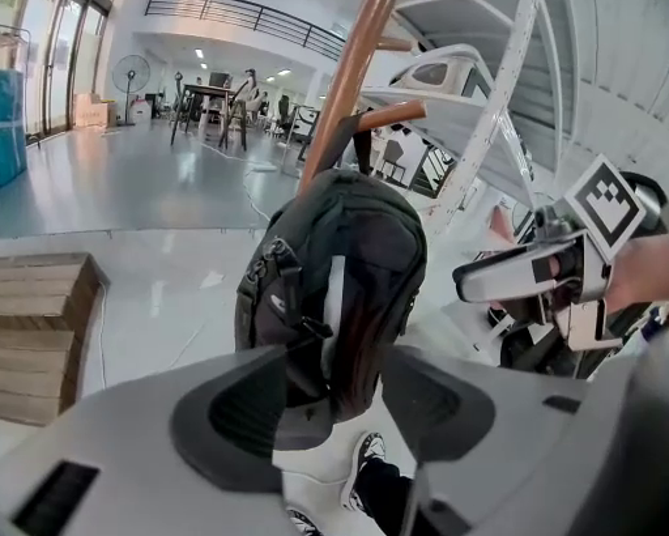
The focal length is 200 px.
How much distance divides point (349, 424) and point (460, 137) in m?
1.253

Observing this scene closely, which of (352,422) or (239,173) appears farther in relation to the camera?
(239,173)

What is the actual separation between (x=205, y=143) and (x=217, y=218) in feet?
7.508

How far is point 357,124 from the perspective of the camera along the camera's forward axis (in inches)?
6.55

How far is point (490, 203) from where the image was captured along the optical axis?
6.253 feet

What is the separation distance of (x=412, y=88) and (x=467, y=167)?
1.229 feet

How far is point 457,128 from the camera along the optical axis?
546mm

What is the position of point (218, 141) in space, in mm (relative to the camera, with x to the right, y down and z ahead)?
(-1745, -1877, 2340)

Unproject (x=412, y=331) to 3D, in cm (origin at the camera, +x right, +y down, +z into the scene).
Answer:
(49.6, 41.1, 119.7)

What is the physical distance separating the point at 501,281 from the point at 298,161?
9.845 feet

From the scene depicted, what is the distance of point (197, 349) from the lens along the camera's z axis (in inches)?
26.52

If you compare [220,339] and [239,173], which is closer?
[220,339]

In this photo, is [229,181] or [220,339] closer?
[220,339]

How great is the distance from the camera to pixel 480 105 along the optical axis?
0.966 feet

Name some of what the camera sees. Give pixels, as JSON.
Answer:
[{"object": "backpack", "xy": [333, 280]}]

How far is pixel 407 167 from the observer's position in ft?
13.022

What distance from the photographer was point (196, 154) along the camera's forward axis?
168.1 centimetres

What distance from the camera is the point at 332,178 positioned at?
7.48 inches
